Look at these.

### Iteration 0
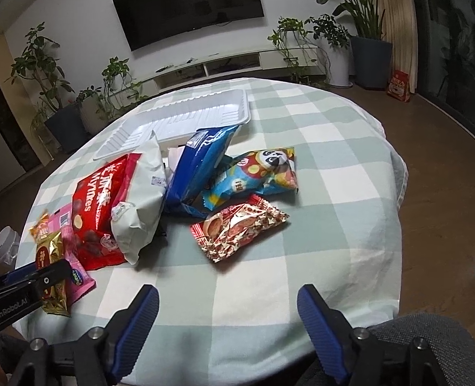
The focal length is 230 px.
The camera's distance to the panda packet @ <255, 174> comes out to 0.212 m.
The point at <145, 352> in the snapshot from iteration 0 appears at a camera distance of 0.124 m.
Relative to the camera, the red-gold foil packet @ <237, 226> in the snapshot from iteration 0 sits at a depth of 0.183 m.

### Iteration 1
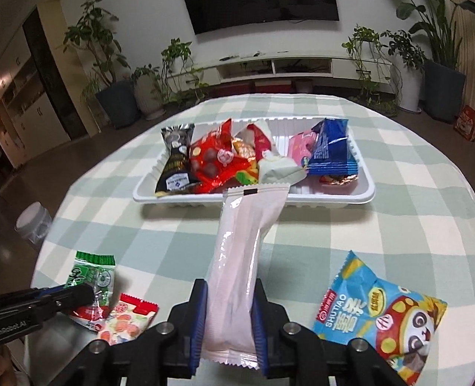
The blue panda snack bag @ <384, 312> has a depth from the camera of 0.102 m.
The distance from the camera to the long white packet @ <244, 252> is 0.112 m.
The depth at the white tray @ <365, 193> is 0.185 m.

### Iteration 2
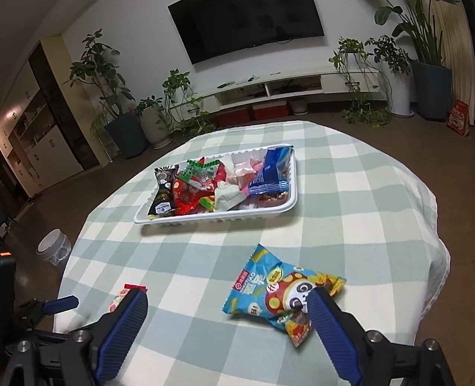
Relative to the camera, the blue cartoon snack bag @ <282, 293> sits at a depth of 0.178 m.
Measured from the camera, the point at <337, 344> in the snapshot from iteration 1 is 0.064 m away.
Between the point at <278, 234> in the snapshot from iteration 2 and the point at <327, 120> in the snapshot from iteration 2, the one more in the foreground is the point at <278, 234> in the snapshot from iteration 2.
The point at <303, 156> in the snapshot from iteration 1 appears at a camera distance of 0.247 m.
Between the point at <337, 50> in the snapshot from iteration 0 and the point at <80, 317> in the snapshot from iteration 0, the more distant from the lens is the point at <337, 50> in the snapshot from iteration 0.
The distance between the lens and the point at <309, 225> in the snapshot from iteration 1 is 0.213 m.
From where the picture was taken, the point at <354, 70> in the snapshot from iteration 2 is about 1.520 m away.
